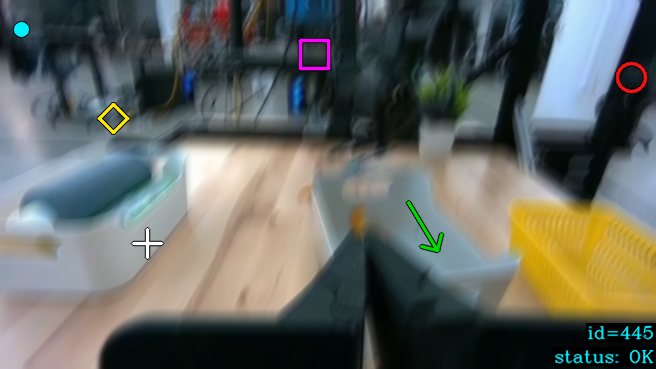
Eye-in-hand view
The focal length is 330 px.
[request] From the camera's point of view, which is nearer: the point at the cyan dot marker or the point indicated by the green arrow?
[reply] point indicated by the green arrow
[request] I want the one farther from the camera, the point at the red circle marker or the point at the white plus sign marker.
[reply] point at the red circle marker
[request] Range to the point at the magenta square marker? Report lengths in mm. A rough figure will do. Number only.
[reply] 996
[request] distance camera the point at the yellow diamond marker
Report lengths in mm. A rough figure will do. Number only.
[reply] 3296
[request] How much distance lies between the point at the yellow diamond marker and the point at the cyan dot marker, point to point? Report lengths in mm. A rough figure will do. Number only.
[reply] 1138
